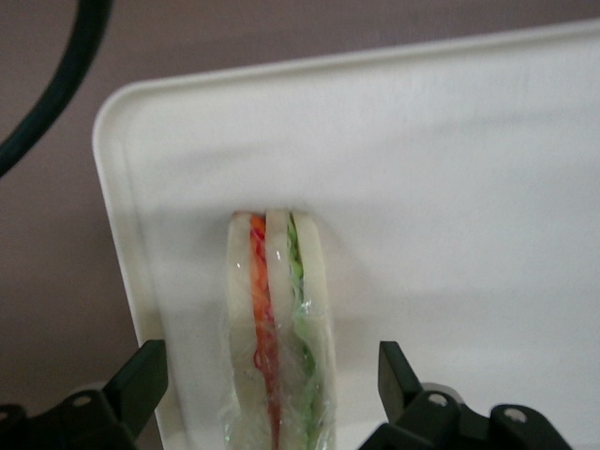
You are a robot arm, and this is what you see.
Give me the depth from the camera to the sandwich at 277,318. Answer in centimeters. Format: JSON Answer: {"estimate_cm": 17}
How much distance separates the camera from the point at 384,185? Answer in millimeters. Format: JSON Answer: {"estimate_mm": 202}
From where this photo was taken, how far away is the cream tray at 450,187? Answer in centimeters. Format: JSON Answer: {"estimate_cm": 20}
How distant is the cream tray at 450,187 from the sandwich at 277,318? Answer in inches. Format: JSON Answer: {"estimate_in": 5}
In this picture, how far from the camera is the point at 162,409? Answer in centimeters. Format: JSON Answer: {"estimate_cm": 24}
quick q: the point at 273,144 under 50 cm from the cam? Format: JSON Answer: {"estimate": true}
